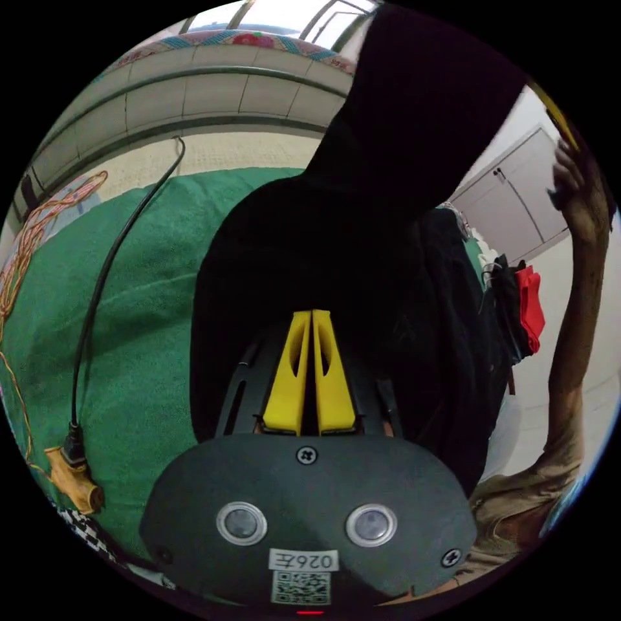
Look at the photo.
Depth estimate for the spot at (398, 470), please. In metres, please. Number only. 0.04
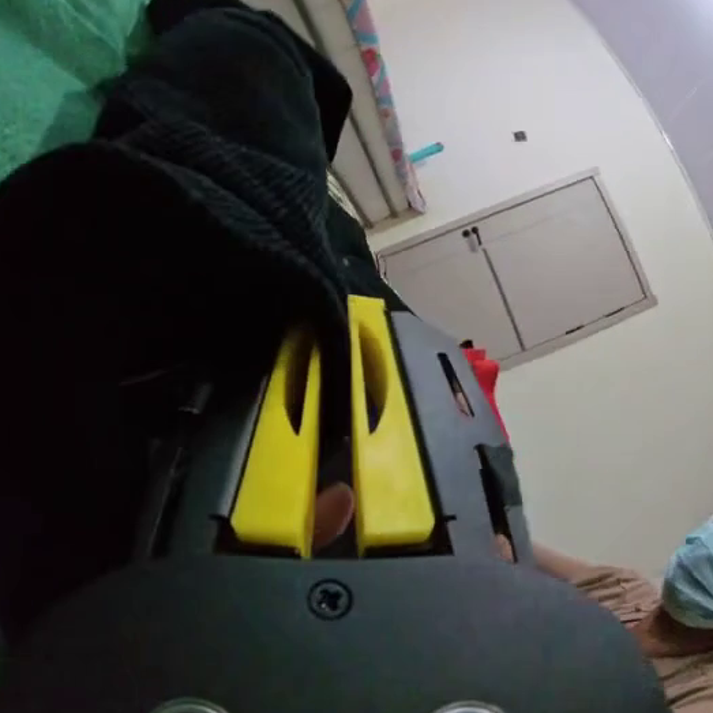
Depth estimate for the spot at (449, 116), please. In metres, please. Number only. 3.07
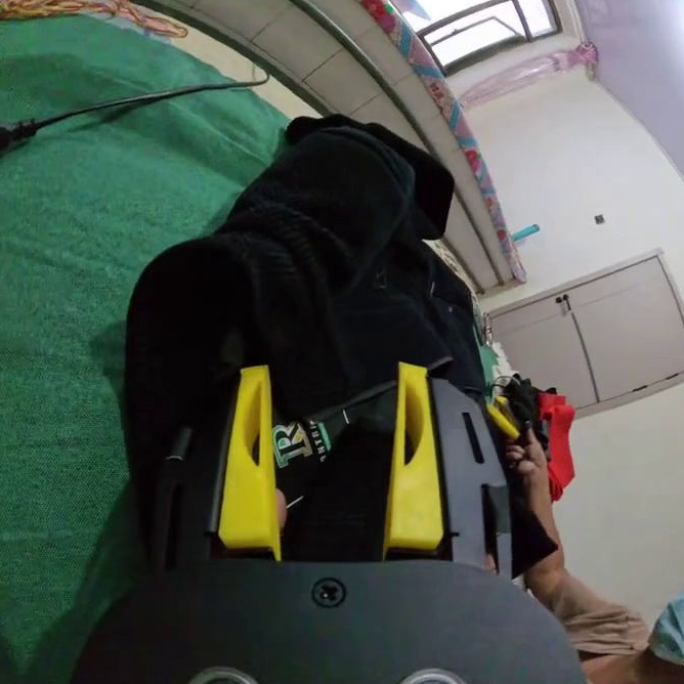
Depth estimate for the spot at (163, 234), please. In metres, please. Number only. 0.19
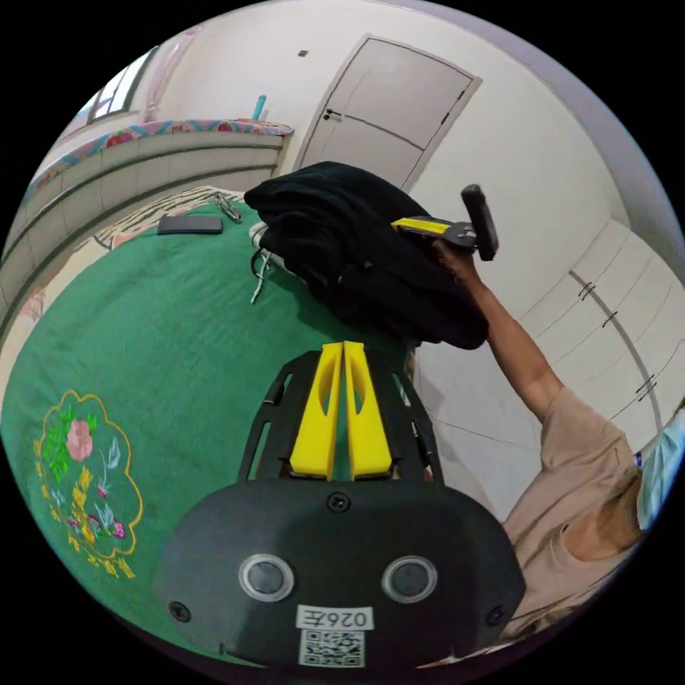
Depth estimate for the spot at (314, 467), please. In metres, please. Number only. 0.06
